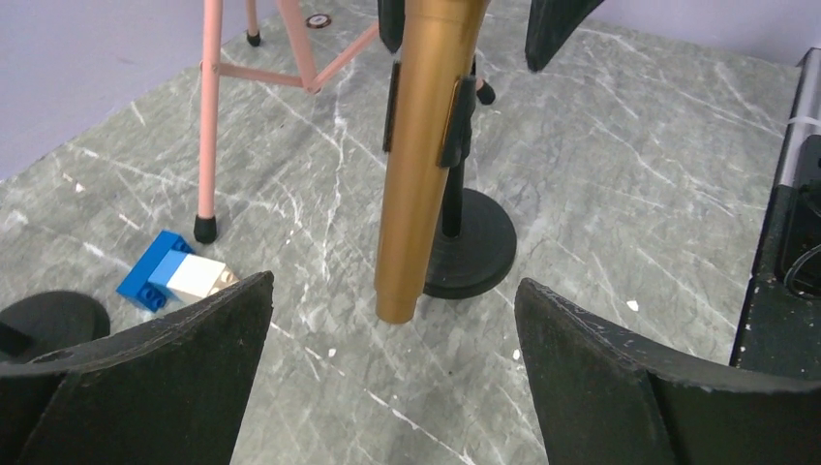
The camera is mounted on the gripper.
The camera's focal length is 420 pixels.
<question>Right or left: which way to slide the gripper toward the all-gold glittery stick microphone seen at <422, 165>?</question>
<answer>Right.</answer>
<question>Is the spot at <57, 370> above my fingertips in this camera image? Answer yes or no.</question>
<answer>No.</answer>
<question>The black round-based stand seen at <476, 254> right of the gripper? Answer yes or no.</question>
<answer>Yes.</answer>
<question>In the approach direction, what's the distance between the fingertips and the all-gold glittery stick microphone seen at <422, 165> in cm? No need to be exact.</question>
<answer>About 8 cm.</answer>
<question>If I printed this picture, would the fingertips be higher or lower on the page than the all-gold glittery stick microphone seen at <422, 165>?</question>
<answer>Lower.</answer>
